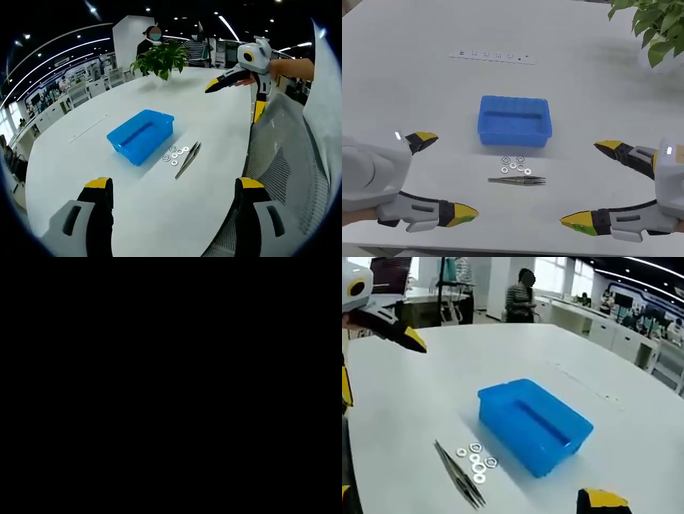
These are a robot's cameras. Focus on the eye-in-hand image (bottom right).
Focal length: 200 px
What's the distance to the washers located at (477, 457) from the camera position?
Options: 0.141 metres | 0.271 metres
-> 0.271 metres
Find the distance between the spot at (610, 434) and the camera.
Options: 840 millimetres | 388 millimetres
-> 388 millimetres
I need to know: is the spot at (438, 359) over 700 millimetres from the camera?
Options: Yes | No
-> No
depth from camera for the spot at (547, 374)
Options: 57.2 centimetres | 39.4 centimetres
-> 57.2 centimetres
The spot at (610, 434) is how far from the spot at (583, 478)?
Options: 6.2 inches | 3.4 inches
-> 6.2 inches
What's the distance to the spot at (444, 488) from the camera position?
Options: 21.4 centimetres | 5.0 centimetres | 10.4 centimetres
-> 21.4 centimetres
